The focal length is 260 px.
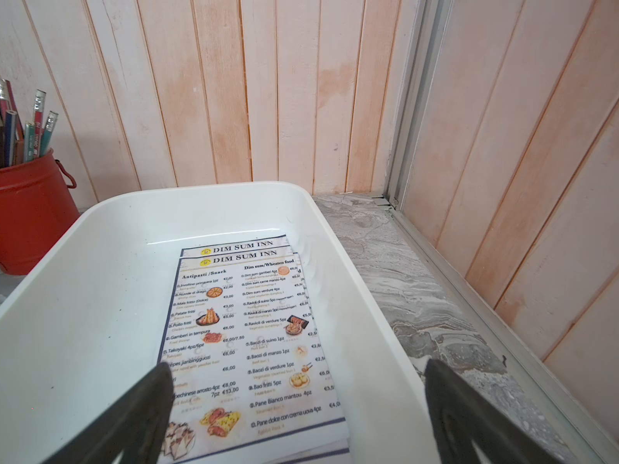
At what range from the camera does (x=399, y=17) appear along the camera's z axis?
1.302ft

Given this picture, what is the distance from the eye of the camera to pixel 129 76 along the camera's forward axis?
383 mm

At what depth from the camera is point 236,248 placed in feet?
1.16

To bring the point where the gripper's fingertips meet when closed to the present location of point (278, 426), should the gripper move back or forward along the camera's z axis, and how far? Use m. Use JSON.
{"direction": "forward", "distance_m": 0.087}

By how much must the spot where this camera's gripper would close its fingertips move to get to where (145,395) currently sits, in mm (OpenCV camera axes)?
(-47, -4, -19)

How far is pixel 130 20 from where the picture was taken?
35.5 centimetres

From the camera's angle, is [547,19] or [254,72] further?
[254,72]

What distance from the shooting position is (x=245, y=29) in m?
0.38

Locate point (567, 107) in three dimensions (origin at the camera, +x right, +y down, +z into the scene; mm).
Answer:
(240, -108, 248)

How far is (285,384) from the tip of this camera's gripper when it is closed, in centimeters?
12.7

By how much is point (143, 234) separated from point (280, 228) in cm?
17.8

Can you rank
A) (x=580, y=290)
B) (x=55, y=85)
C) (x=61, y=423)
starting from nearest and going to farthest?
(x=61, y=423)
(x=580, y=290)
(x=55, y=85)

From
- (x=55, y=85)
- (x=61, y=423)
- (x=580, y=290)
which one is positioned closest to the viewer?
(x=61, y=423)

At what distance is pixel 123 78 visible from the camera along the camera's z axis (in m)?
0.38

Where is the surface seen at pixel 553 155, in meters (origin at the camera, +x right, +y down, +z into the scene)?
(0.239, -0.070, 0.262)

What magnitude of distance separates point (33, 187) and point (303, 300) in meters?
0.31

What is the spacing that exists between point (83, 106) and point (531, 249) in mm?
631

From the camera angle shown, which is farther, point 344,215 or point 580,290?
point 344,215

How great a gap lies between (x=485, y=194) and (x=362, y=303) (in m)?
0.26

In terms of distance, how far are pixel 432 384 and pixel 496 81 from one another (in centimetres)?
36.0

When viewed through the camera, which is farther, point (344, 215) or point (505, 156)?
point (344, 215)

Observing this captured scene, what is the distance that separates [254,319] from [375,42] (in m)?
0.42

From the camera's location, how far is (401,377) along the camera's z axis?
15.1 cm

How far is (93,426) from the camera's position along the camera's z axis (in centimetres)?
6.5

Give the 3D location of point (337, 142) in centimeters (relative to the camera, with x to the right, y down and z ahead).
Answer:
(5.1, -15.2, 47.3)

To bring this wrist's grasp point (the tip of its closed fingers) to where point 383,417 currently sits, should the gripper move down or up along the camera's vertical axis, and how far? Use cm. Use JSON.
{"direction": "down", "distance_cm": 6.3}

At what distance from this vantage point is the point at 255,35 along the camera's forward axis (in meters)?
0.38
